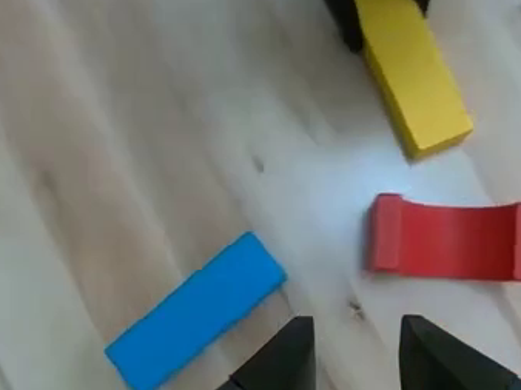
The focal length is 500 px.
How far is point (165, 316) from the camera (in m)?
0.199
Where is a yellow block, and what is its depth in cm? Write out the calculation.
Location: (412, 73)
Endpoints: (375, 76), (438, 50)
Size in pixels = √((438 − 375)² + (76 − 50)²) = 68 px
True size ≈ 2.8 cm
Distance from the camera = focal length × true size ÷ size in pixels = 500 × 2.8 ÷ 68 = 20.6 cm
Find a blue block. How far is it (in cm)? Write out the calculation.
Location: (241, 276)
Endpoints: (122, 374), (268, 254)
Size in pixels = √((268 − 122)² + (374 − 254)²) = 189 px
True size ≈ 7.5 cm
Distance from the camera = focal length × true size ÷ size in pixels = 500 × 7.5 ÷ 189 = 19.8 cm
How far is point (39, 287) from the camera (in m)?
0.215
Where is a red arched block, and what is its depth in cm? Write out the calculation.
Location: (443, 242)
Endpoints: (452, 277), (456, 209)
Size in pixels = √((456 − 452)² + (277 − 209)²) = 68 px
True size ≈ 2.8 cm
Distance from the camera = focal length × true size ÷ size in pixels = 500 × 2.8 ÷ 68 = 20.6 cm
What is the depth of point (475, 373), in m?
0.076
